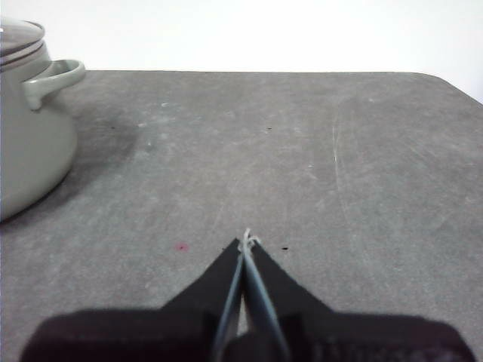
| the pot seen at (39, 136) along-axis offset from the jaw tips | 19.4 centimeters |
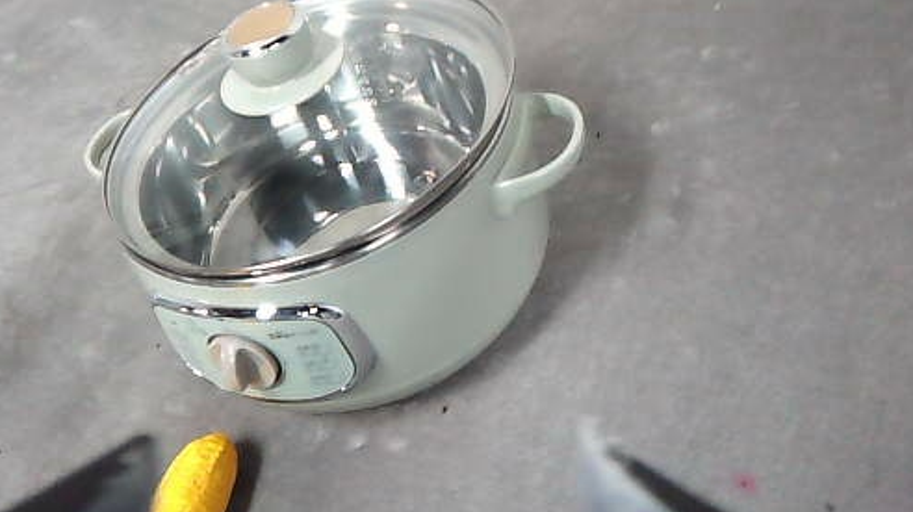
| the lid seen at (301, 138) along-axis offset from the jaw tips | 41.3 centimeters |
